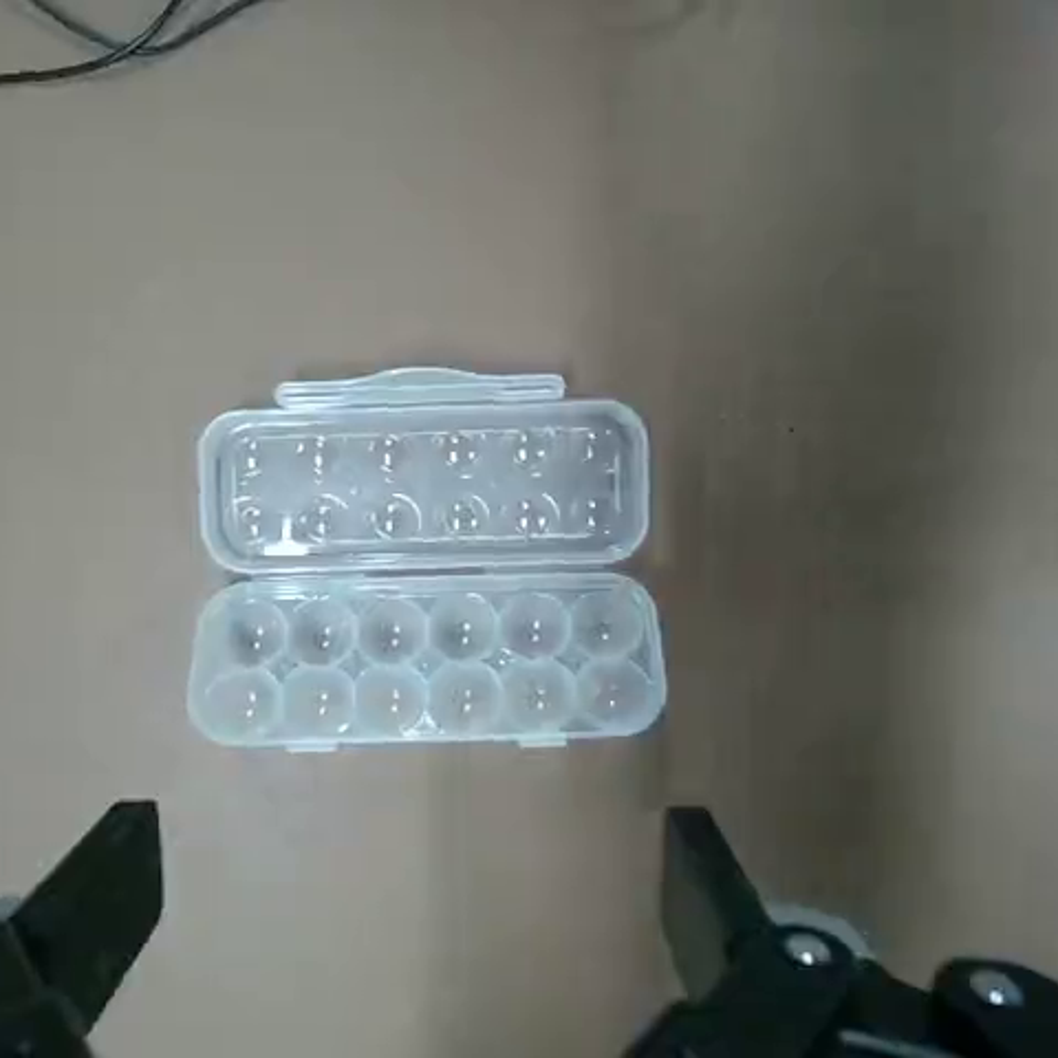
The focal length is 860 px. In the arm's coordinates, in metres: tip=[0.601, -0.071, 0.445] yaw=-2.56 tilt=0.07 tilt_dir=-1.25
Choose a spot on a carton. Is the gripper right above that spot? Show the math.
Carton: at (426, 567)
Where the gripper would land: (450, 577)
Gap right in the picture ≈ -0.016 m
Gap up in the picture ≈ 0.007 m
Picture right, in the arm's axes = (cos(yaw), sin(yaw)) = (cos(-2.56), sin(-2.56)) = (-0.836, -0.549)
Picture up, in the arm's axes = (-sin(yaw), cos(yaw)) = (0.549, -0.836)
Move = gap right × picture right + gap up × picture up = -0.016 × (-0.836, -0.549) + 0.007 × (0.549, -0.836) = (0.017, 0.003) m
Target = tip + move = (0.601, -0.071) + (0.017, 0.003) = (0.618, -0.068) m
Distance to move = √(0.017² + 0.003²) = 0.017 m
Lined up (within 0.02 m)? 0.017 < 0.02, so yes
